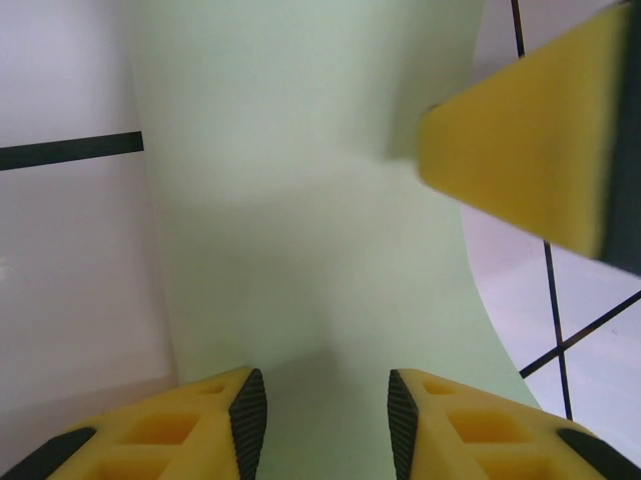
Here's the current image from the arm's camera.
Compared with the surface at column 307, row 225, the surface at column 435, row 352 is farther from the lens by 0.9 in.
